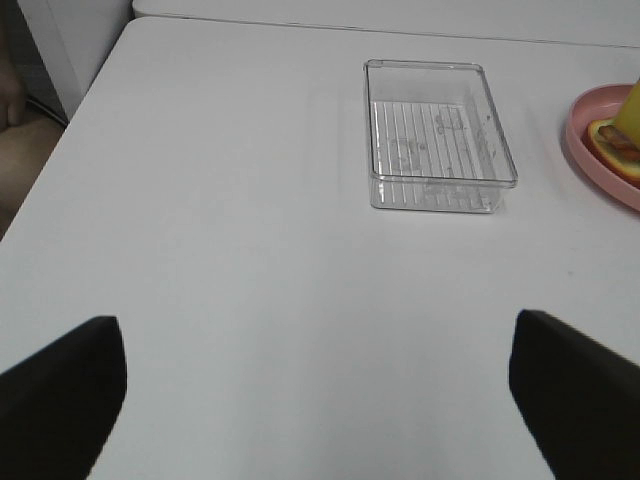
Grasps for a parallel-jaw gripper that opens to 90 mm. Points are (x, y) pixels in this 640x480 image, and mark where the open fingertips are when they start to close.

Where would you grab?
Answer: [[457, 126], [511, 138]]

